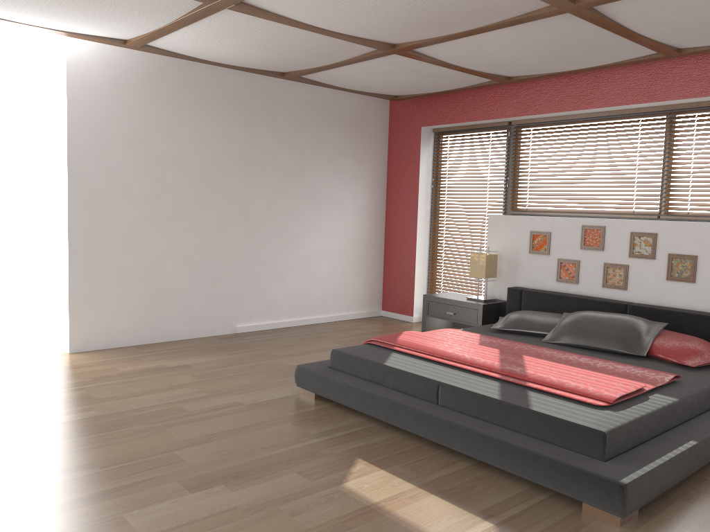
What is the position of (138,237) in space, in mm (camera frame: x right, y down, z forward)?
(-1809, -234, 5134)

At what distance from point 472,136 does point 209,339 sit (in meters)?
3.30

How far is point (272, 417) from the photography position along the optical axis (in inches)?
139

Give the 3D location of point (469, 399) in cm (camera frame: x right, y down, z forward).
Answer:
(58, 68, 311)

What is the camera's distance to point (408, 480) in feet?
9.09

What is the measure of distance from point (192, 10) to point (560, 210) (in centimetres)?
352

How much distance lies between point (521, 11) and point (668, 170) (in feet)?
6.99

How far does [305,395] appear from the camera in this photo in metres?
3.96

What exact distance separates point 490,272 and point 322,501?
11.1 feet

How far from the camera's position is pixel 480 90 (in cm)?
592

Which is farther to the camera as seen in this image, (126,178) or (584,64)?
(126,178)

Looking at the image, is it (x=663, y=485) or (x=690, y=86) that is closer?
(x=663, y=485)

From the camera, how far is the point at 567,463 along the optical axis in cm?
256

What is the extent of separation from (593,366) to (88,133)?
4.02 m

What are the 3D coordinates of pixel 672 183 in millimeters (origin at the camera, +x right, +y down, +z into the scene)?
(2468, -645, 4784)

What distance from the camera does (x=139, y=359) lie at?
186 inches

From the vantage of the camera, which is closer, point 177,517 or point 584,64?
point 177,517

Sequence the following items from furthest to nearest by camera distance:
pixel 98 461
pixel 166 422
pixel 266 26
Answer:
pixel 266 26 → pixel 166 422 → pixel 98 461

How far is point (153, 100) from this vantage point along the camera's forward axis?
5113 millimetres

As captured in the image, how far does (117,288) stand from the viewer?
16.6 feet

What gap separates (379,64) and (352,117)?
167 centimetres

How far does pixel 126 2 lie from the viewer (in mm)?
3520

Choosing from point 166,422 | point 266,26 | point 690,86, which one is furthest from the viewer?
point 690,86
